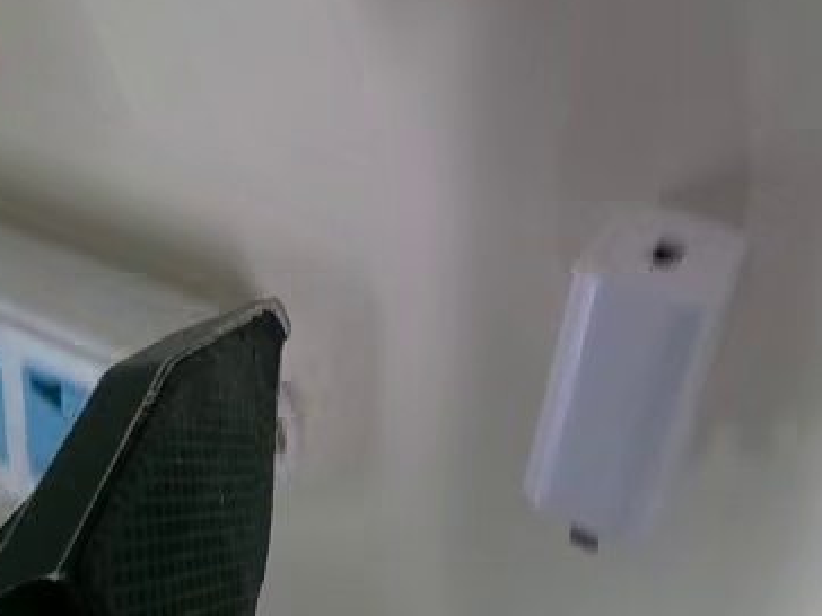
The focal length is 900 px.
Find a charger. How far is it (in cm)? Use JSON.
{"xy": [633, 375], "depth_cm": 13.5}
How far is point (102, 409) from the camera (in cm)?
7.4
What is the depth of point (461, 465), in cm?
19.6
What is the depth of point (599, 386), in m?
0.137
